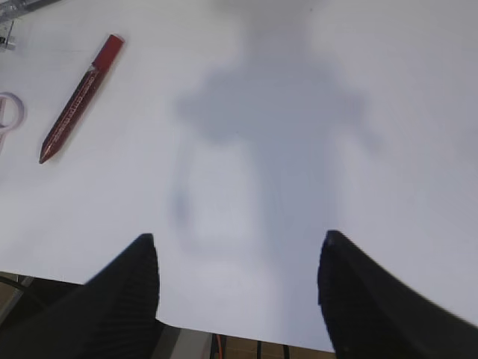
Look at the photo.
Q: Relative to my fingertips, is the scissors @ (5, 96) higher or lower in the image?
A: higher
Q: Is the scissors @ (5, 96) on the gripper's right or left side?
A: left
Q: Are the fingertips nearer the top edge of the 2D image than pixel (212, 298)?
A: yes
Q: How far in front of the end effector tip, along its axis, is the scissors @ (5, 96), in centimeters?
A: 23.3
